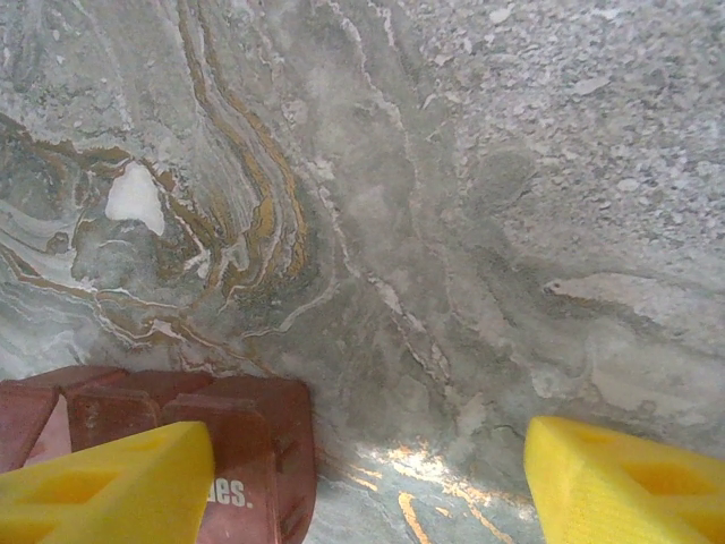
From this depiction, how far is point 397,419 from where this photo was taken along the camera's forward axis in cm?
10.4

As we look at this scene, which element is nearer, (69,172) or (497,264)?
(497,264)

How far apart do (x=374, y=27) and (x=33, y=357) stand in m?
0.145

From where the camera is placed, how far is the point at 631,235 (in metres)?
0.085

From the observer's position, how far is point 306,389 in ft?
0.362

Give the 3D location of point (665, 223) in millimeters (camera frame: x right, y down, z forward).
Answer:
(57, -9, 83)

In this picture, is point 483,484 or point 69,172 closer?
point 483,484

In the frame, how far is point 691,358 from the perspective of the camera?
8.4 cm

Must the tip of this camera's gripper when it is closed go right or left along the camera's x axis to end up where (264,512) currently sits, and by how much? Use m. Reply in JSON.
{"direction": "left", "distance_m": 0.022}

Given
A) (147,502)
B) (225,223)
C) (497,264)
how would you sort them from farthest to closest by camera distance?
1. (225,223)
2. (497,264)
3. (147,502)

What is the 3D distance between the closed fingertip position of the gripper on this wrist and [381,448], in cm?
1.5

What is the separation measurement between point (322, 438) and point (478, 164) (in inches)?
2.96

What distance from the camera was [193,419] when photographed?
0.094m

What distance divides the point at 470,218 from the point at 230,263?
6.2 centimetres

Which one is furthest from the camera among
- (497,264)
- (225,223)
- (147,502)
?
(225,223)

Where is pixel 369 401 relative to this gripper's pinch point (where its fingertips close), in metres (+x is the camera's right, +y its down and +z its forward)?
(0.000, -0.004, 0.013)

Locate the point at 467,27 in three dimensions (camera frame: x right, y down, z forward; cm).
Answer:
(2.1, -5.1, 9.1)

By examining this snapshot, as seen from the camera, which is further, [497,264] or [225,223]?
[225,223]

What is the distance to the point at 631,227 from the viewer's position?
0.085 meters

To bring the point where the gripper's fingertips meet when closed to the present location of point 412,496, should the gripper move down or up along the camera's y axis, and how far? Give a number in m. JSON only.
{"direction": "down", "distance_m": 0.018}

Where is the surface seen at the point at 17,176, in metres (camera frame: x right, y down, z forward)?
(-0.108, -0.030, 0.137)

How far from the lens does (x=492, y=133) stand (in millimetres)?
91

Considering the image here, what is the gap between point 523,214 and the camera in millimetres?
91

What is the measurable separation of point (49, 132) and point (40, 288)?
0.048 m

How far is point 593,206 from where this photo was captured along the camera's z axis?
0.284 feet

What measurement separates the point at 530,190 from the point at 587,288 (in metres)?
0.023

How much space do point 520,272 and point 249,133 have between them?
0.072m
